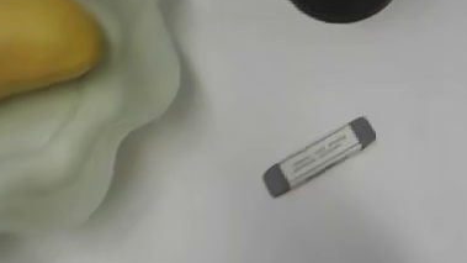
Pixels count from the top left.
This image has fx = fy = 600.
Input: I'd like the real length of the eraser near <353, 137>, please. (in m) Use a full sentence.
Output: Measured along its longest side, the eraser near <353, 137> is about 0.067 m.
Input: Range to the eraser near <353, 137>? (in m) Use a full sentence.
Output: Seen from the camera, the eraser near <353, 137> lies at a depth of 0.333 m.
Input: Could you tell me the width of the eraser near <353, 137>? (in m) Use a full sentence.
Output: A grasp on the eraser near <353, 137> requires a jaw opening of about 0.016 m.
